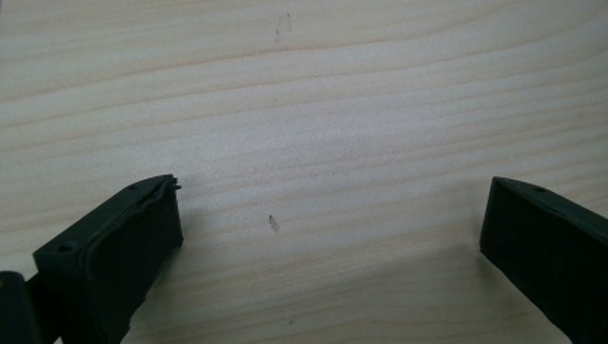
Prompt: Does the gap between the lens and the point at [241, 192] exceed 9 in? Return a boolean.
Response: false

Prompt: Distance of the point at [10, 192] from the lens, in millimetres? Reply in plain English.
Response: From the viewpoint of this photo, the point at [10, 192] is 100 mm away.

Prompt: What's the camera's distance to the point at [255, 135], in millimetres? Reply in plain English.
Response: From the viewpoint of this photo, the point at [255, 135] is 111 mm away.

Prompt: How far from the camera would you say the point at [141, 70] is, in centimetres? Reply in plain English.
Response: From the lens, the point at [141, 70] is about 11.8 cm away.

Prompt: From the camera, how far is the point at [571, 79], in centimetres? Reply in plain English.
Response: Relative to the camera, the point at [571, 79] sits at a depth of 12.5 cm.

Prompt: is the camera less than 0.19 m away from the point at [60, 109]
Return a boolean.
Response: true

